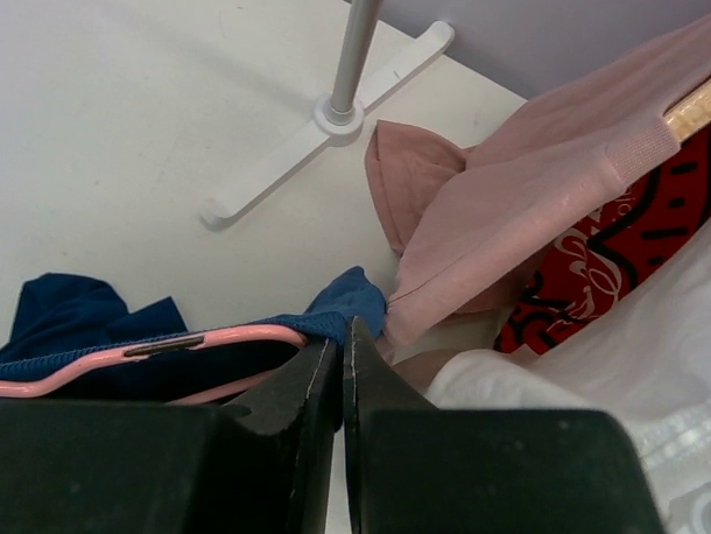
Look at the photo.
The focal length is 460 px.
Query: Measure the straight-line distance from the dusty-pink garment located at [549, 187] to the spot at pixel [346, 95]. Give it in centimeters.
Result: 31.7 cm.
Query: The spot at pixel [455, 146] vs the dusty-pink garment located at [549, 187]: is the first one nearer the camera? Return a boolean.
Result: False
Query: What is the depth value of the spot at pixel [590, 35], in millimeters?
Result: 480 mm.
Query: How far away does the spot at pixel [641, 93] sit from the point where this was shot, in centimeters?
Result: 30.6 cm.
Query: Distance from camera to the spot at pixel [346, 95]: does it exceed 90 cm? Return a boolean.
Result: False
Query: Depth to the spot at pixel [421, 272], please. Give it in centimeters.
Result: 23.6 cm.
